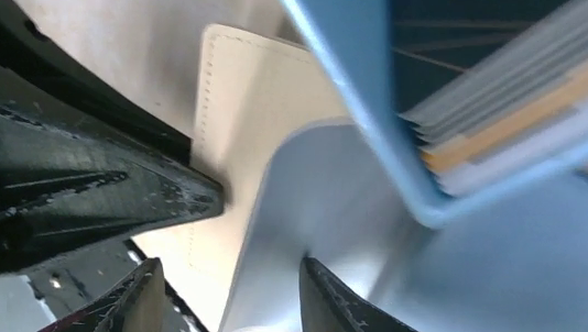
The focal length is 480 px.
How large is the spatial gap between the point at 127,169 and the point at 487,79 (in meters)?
0.118

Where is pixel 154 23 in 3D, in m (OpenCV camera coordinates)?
(-0.058, -0.059, 0.195)

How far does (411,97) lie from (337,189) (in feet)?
0.257

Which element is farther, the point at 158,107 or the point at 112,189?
the point at 158,107

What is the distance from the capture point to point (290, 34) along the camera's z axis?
15.8 cm

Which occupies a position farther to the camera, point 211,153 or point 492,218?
point 211,153

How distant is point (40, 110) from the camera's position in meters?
0.129

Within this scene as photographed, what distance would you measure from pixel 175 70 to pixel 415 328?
0.132 metres

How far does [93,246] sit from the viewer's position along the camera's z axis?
0.155m

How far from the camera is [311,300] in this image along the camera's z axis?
0.424 feet

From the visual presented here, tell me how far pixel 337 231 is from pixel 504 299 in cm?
4.9

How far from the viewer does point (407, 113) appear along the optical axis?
2.56 inches

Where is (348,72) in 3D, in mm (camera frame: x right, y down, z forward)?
(7, -13, 66)

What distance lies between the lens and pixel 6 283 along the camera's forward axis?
35.5 centimetres

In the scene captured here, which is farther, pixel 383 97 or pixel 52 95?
pixel 52 95

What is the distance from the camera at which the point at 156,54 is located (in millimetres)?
199

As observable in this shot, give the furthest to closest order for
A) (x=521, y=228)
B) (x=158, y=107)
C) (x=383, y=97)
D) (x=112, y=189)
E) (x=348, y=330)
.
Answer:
1. (x=158, y=107)
2. (x=112, y=189)
3. (x=521, y=228)
4. (x=348, y=330)
5. (x=383, y=97)

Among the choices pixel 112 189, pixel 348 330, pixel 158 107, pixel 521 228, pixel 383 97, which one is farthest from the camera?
pixel 158 107

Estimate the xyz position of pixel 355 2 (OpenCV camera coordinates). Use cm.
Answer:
(0.9, -2.4, 7.4)

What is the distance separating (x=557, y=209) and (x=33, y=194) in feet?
0.484

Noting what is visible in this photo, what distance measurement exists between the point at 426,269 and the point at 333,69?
3.77 inches

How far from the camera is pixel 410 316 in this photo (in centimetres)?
15.0

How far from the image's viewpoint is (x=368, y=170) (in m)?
0.139
